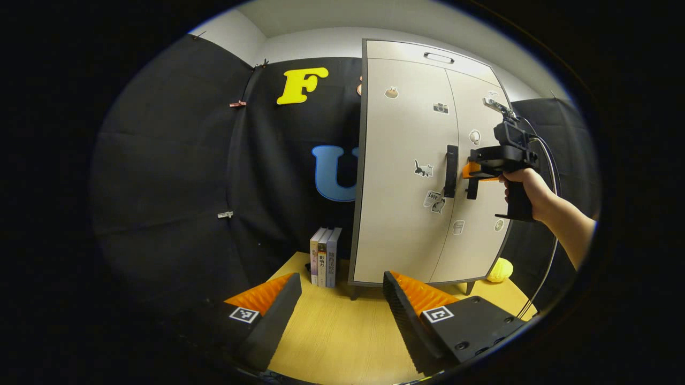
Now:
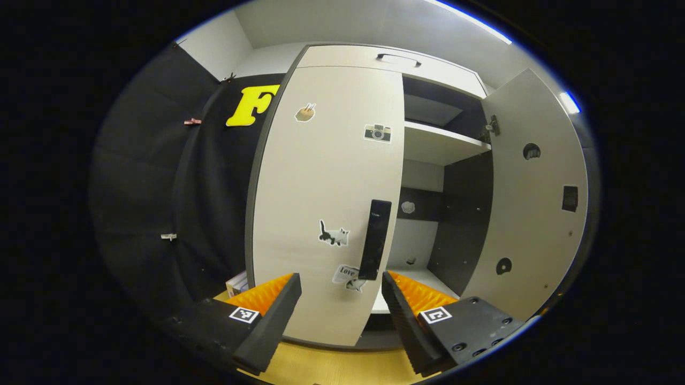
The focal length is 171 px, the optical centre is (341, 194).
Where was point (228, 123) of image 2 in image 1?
[279, 102]
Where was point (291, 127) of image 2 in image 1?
[385, 102]
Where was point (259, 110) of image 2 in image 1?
[309, 89]
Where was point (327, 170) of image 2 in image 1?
[416, 130]
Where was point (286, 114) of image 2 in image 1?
[377, 92]
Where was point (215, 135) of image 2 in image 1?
[265, 114]
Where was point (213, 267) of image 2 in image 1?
[275, 240]
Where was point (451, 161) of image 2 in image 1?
hidden
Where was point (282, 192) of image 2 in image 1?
[388, 144]
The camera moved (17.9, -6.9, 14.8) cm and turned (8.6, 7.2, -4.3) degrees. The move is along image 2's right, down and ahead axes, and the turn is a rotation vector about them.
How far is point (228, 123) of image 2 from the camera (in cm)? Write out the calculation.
In image 1: (279, 102)
Lens distortion: too large to triangulate
Depth by eye ≈ 69.6 cm
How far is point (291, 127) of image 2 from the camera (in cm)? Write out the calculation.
In image 1: (385, 102)
Lens distortion: too large to triangulate
Depth by eye ≈ 29.0 cm
